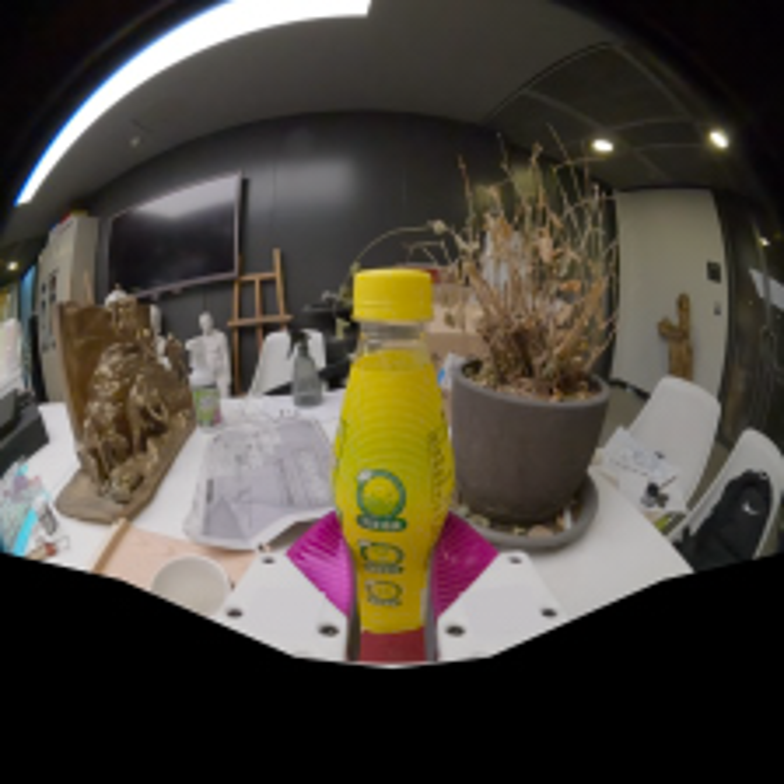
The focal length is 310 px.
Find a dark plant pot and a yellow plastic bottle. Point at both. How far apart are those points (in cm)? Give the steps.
Dark plant pot: at (519, 460), depth ≈ 32.0 cm
Yellow plastic bottle: at (393, 481), depth ≈ 10.0 cm
Gap across the image ≈ 15.1 cm
Depth gap = 32.0 - 10.0 = 22.0 cm
Distance = √(gap across the image² + depth gap²) = √(15.1² + 22.0²) = 26.7 cm
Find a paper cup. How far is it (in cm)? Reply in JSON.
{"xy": [197, 582], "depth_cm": 19.5}
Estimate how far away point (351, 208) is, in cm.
203.7
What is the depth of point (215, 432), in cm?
64.6
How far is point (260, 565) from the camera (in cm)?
8.8
